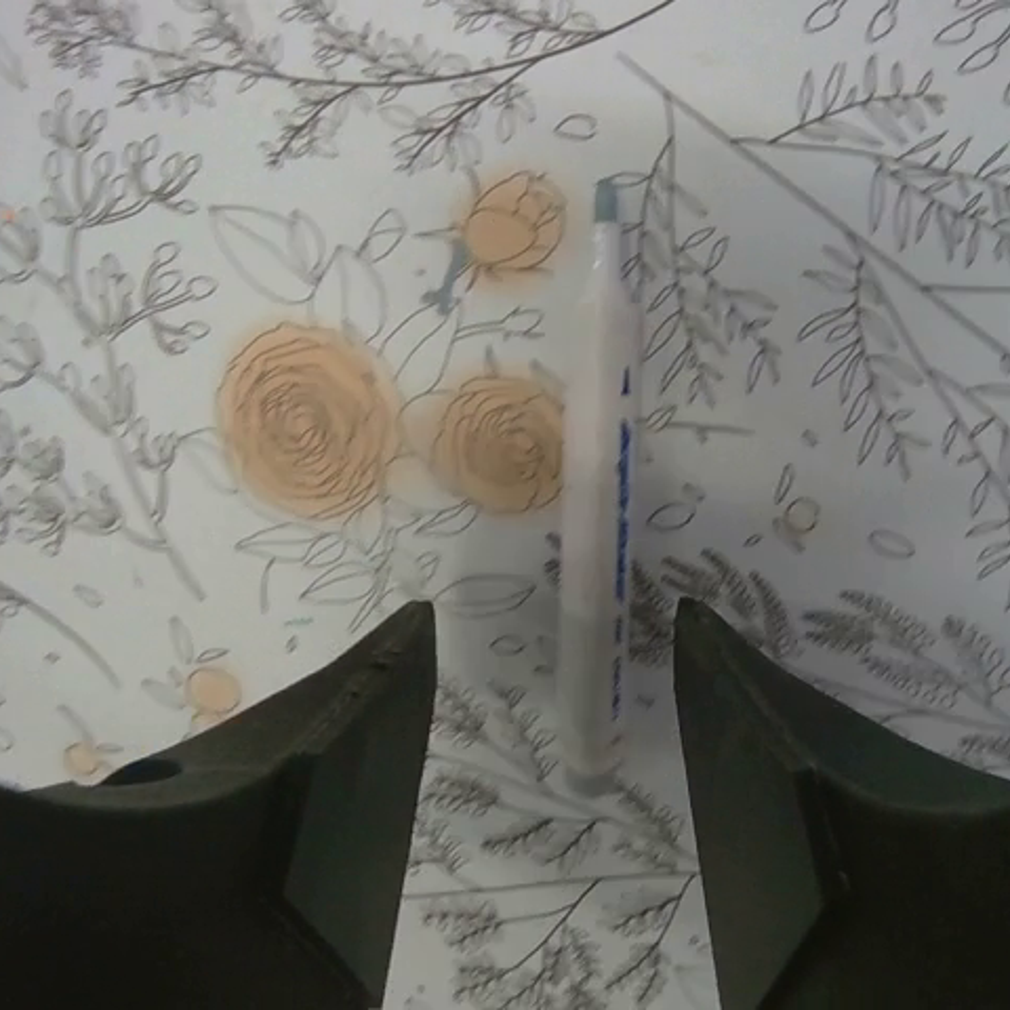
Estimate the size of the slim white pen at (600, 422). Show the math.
Actual size ≈ 11.7 cm
Endpoints: (588, 790), (609, 182)
Size in the image = √((609 - 588)² + (790 - 182)²) = 608 px
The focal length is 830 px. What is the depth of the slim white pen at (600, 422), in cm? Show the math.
Depth = focal length × actual size / size in the image = 830 × 11.7 / 608 = 16.0 cm
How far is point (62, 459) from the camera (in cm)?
17.7
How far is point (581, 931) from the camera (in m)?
0.177
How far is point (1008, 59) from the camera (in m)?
0.128
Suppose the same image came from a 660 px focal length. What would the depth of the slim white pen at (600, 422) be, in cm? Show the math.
Depth = focal length × actual size / size in the image = 660 × 11.7 / 608 = 12.7 cm
